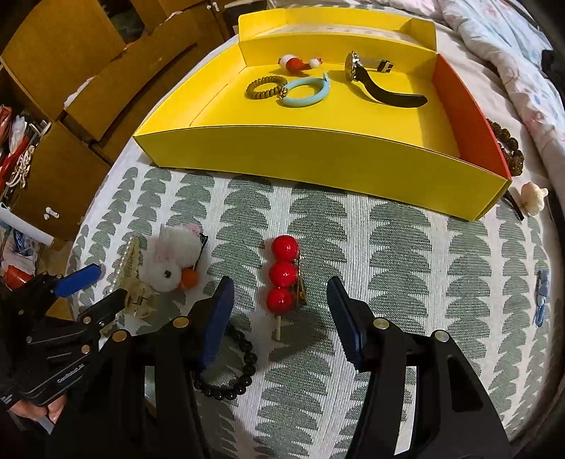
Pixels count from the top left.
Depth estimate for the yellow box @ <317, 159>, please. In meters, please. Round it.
0.14
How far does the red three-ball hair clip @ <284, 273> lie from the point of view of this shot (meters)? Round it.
0.14
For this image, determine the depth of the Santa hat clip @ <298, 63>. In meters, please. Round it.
0.24
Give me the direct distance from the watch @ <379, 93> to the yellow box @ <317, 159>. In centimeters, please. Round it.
13
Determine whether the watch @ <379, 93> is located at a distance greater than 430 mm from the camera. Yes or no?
No
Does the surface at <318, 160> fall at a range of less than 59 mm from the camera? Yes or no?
No
